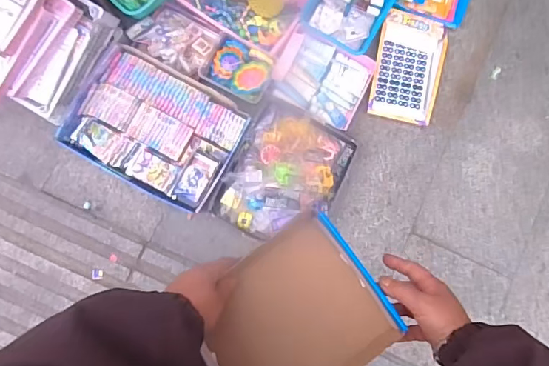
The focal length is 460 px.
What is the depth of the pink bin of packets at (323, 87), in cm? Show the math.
Opposite edges: (275, 60), (363, 97)
True size ≈ 24.8 cm
Size in the image = √((363 − 275)² + (97 − 60)²) = 95 px
Depth = focal length × true size ÷ size in the image = 460 × 24.8 ÷ 95 = 120.1 cm
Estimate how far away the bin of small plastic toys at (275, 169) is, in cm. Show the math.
Opposite edges: (313, 117), (251, 235)
True size ≈ 33.6 cm
Size in the image = √((313 − 251)² + (235 − 117)²) = 133 px
Depth = focal length × true size ÷ size in the image = 460 × 33.6 ÷ 133 = 116.2 cm
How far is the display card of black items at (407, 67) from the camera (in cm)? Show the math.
Opposite edges: (419, 16), (395, 120)
True size ≈ 29.2 cm
Size in the image = √((419 − 395)² + (120 − 16)²) = 107 px
Depth = focal length × true size ÷ size in the image = 460 × 29.2 ÷ 107 = 125.5 cm
